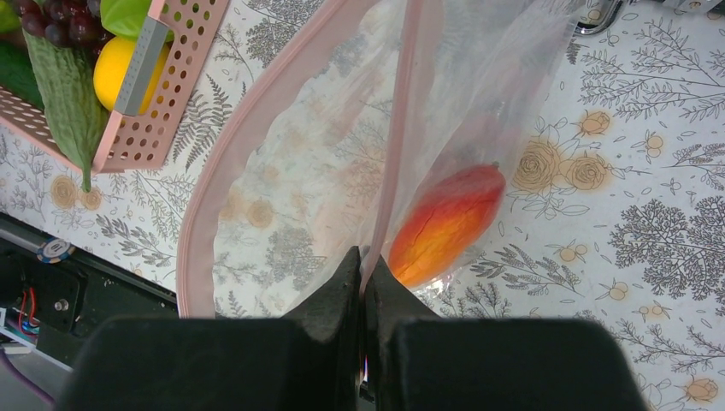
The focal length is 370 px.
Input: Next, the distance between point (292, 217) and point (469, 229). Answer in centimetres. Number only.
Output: 17.1
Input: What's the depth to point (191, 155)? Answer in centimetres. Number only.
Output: 38.1
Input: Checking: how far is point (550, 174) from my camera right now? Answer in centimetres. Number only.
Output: 30.0
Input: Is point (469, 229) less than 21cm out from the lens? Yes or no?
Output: No.
